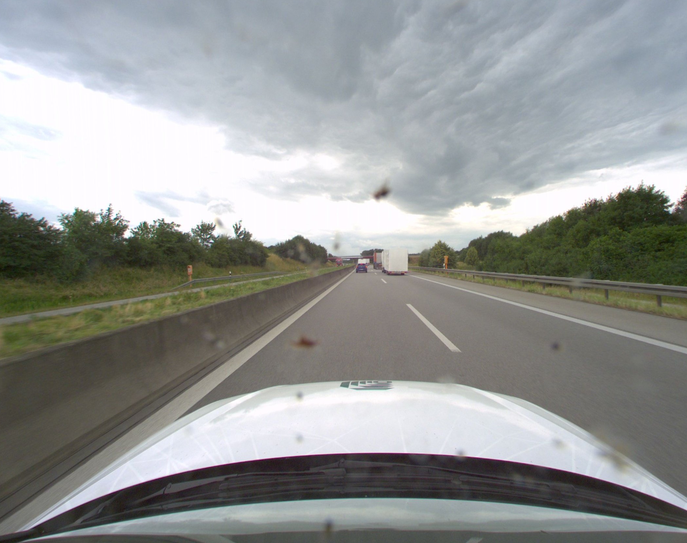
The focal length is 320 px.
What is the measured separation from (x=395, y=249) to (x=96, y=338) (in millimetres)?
32380

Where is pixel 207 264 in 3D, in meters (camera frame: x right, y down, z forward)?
(-19.09, -1.09, 46.22)

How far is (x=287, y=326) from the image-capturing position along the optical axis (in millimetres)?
7869

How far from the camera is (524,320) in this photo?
7807 millimetres

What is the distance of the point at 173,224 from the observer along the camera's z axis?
3748 cm

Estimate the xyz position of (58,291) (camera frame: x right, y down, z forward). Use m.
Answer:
(-9.47, 0.64, 11.21)

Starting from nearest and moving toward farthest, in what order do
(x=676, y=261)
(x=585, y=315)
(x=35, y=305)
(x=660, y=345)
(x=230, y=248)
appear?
(x=660, y=345) → (x=585, y=315) → (x=35, y=305) → (x=676, y=261) → (x=230, y=248)

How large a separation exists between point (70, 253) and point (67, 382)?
27.2 m

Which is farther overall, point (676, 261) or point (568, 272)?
point (568, 272)

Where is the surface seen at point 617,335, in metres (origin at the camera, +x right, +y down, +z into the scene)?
(5.40, 1.25, 5.96)

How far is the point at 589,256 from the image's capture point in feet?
113

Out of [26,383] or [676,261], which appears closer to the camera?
[26,383]

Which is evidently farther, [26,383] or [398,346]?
[398,346]

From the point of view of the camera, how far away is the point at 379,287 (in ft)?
63.3

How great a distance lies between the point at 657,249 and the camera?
96.6ft

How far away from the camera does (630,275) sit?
97.8 ft

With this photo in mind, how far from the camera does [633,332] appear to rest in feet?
20.5

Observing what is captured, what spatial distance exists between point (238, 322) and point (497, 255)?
5828 centimetres

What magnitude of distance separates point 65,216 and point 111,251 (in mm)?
4646

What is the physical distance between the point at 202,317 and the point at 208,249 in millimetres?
49201

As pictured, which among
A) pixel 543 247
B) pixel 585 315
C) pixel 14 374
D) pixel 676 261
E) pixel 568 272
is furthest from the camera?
pixel 543 247

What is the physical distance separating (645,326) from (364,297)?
9.11 metres

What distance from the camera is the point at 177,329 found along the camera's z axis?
4.60 metres
